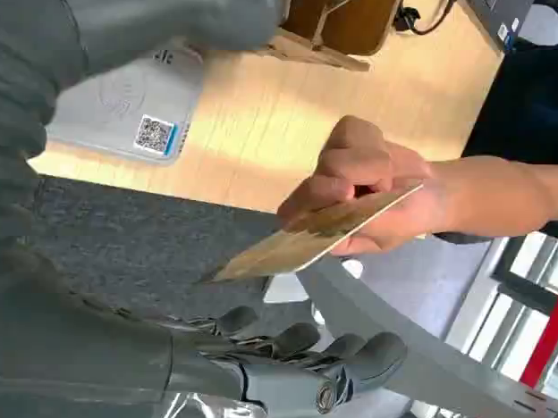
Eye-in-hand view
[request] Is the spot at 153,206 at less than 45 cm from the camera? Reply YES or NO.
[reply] NO.
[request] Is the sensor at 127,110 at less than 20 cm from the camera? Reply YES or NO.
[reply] NO.
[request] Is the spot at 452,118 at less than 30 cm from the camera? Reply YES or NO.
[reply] NO.
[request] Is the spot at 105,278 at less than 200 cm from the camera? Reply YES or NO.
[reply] YES.
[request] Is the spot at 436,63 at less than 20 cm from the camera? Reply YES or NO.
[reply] NO.
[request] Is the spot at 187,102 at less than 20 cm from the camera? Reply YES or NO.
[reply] NO.
